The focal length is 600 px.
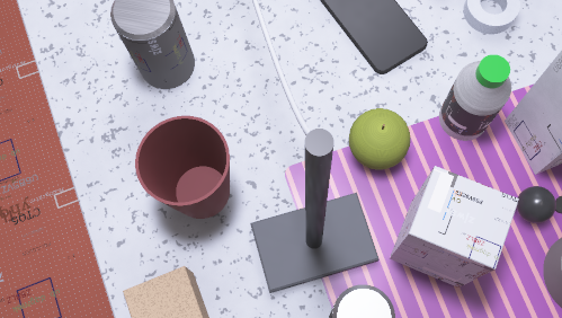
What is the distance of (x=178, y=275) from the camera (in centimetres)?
60.1

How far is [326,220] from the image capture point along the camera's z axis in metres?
0.65

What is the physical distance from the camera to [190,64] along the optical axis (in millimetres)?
710

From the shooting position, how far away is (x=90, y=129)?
71.2 centimetres

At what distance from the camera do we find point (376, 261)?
0.64 metres

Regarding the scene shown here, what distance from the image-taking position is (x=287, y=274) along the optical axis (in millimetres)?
632

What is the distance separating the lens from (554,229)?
25.59 inches

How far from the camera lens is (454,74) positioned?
71.5 cm

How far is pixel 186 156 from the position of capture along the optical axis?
2.160ft

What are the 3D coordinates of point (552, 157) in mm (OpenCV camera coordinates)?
(282, -2, 620)

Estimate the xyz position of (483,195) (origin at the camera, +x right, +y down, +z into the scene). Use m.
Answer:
(0.180, 0.033, 0.530)
